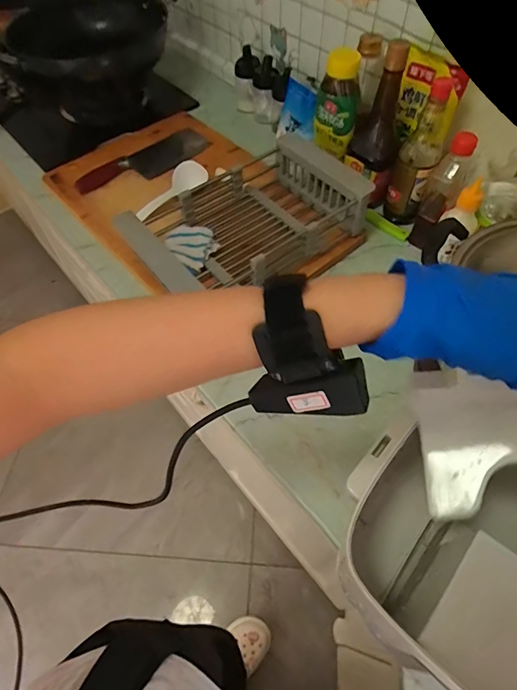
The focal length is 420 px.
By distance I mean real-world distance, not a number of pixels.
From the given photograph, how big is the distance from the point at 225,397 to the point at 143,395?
361 mm

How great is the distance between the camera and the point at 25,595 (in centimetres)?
119.1

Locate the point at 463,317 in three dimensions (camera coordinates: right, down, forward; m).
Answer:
(0.099, -0.013, 0.201)

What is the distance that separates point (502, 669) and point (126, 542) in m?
1.180

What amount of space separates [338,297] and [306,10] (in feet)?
2.754

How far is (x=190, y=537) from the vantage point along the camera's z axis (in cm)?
128.1

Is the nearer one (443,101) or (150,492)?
(443,101)

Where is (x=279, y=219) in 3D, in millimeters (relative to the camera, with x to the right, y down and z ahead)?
(38, -225, 748)

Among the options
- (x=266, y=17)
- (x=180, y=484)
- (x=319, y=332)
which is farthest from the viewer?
(x=180, y=484)

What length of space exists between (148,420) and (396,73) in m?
1.212

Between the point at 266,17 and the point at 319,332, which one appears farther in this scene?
the point at 266,17

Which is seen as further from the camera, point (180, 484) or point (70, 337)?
point (180, 484)

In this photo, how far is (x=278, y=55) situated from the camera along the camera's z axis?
877 millimetres

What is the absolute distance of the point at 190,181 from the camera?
0.788m

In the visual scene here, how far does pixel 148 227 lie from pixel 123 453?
950 millimetres

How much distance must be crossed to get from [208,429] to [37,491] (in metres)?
0.646

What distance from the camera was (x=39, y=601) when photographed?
1.190 m

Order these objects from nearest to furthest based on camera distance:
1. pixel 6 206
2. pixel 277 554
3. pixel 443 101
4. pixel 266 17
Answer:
pixel 443 101
pixel 266 17
pixel 277 554
pixel 6 206

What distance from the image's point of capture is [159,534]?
4.218ft

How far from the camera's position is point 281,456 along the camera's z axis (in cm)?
56.8

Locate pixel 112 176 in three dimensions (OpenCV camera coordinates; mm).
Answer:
(-290, -336, 831)

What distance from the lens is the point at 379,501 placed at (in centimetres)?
49.2

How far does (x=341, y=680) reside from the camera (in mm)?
953
